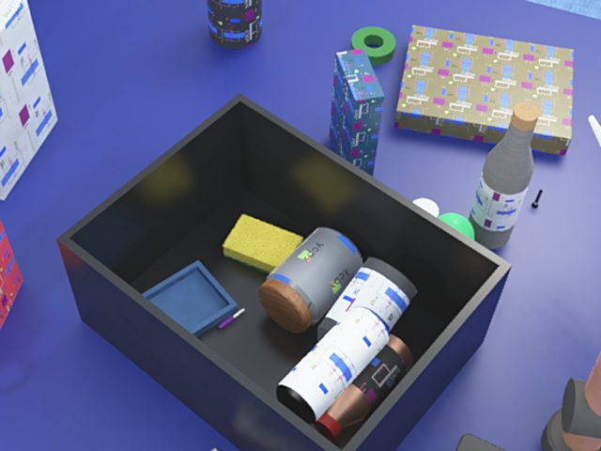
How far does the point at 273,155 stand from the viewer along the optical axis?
46.10 inches

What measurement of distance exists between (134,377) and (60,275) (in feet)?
0.595

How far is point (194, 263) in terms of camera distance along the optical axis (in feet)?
3.866

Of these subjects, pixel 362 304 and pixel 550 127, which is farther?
pixel 550 127

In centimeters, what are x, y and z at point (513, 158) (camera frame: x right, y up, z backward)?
(25.4, 8.0, -109.9)

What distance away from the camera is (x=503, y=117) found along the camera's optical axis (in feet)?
4.346

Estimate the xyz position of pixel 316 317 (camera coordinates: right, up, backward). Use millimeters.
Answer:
(20, -110, -1099)

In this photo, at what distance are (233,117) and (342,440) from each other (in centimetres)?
41.5

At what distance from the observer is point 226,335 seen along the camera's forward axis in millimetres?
1131

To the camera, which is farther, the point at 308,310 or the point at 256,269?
the point at 256,269

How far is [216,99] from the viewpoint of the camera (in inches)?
54.37

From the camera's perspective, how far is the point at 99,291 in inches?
40.30

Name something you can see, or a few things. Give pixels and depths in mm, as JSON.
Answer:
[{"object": "can", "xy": [333, 364], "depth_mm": 939}, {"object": "box", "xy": [485, 87], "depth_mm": 1361}]

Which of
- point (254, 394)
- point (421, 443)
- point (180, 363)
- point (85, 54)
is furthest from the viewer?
point (85, 54)

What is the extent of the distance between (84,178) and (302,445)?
562 millimetres

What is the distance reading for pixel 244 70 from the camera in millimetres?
1419

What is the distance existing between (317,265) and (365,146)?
217mm

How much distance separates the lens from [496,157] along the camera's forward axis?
111.5 centimetres
